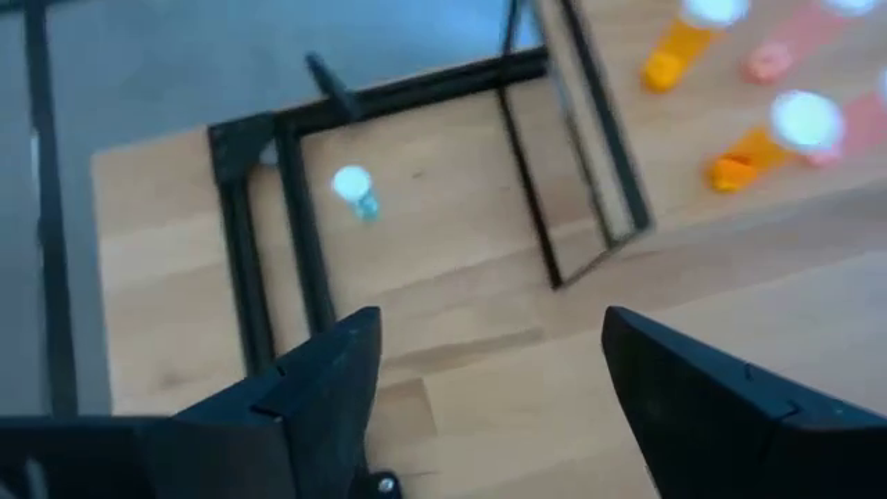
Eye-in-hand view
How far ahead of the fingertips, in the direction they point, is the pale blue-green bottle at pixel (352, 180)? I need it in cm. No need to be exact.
24 centimetres
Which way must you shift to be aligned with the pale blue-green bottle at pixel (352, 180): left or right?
left
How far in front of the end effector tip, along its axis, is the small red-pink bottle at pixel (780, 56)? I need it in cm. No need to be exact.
19 centimetres
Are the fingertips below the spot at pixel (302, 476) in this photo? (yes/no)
no
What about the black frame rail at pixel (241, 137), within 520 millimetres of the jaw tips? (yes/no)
yes
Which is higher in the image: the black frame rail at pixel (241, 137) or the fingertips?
the black frame rail at pixel (241, 137)
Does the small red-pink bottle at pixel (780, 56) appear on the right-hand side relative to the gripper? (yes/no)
yes
